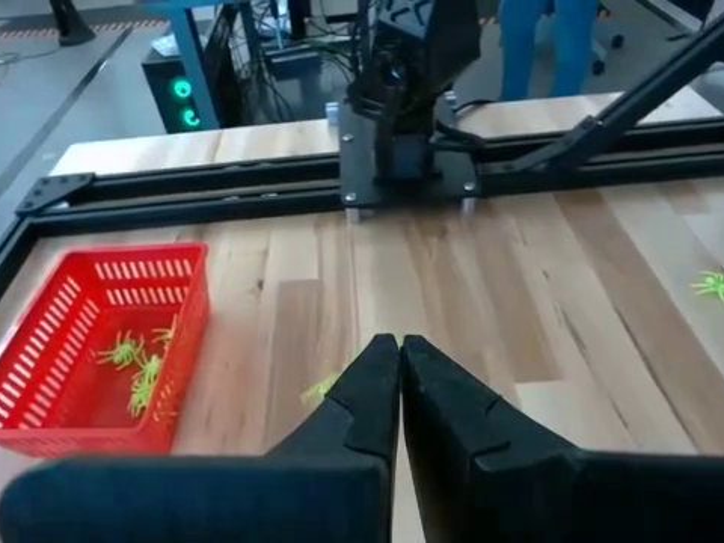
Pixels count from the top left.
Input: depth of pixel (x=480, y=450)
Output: Approx. 6.0 cm.
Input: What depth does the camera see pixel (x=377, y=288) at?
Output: Approx. 39.2 cm.
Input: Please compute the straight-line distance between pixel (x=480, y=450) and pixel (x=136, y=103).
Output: Approx. 313.4 cm.
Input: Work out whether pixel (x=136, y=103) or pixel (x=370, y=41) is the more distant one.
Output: Pixel (x=136, y=103).
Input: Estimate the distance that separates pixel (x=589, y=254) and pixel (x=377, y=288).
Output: Approx. 17.6 cm.
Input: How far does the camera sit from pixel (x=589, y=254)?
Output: Approx. 40.1 cm.
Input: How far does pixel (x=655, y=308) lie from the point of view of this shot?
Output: Approx. 35.6 cm.
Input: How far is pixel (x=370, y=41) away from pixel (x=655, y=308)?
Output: Approx. 29.2 cm.
